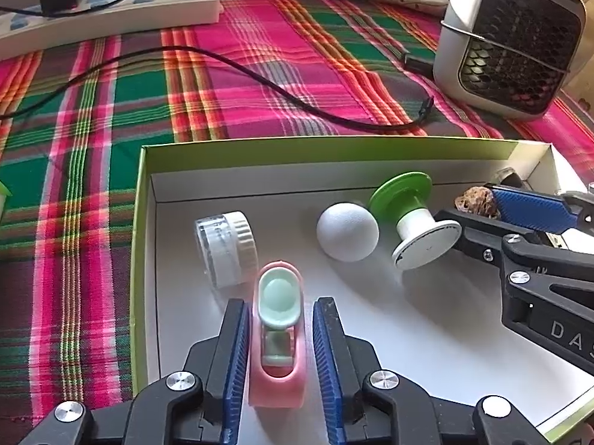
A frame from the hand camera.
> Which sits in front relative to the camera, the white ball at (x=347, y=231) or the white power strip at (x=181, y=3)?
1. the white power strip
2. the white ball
2
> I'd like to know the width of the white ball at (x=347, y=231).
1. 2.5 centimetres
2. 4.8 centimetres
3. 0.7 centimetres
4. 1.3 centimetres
1
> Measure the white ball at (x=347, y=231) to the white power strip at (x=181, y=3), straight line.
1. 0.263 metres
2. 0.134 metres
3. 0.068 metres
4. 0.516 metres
1
